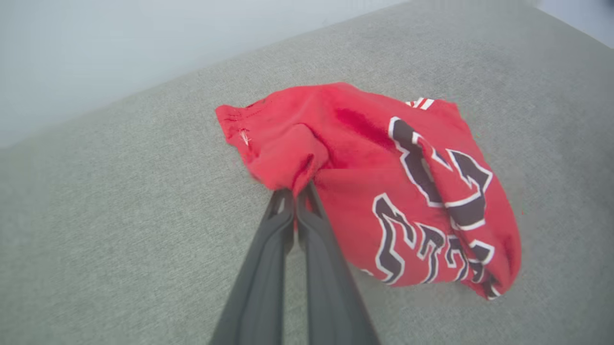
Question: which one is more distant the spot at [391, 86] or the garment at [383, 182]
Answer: spot at [391, 86]

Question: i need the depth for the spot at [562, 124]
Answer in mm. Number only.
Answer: 254

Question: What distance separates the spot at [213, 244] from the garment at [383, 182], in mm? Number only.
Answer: 149

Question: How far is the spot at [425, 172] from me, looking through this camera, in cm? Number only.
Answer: 14.5

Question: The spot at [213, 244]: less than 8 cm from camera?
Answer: nope

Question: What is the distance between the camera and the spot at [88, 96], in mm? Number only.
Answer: 441

